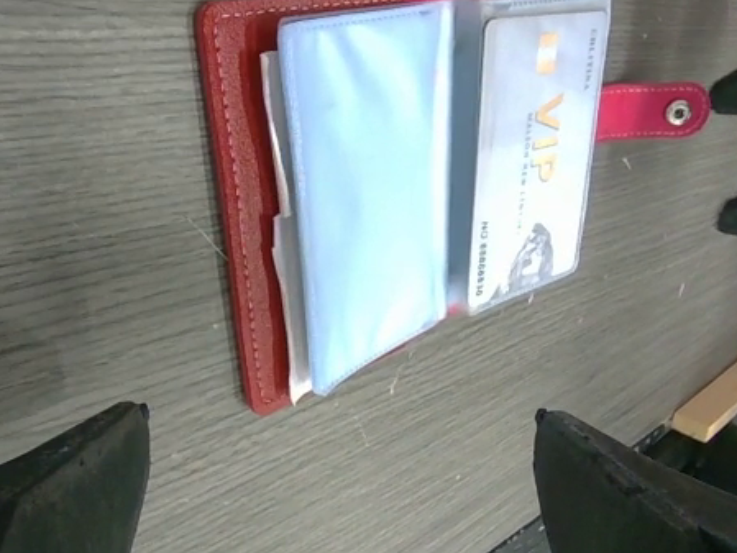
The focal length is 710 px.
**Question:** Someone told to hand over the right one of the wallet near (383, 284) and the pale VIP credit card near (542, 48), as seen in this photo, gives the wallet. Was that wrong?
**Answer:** Yes

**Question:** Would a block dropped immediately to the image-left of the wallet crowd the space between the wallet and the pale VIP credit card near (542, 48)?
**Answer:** No

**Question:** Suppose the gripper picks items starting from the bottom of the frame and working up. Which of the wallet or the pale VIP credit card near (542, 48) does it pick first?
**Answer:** The wallet

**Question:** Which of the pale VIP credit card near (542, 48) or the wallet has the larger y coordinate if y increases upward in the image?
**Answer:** The pale VIP credit card

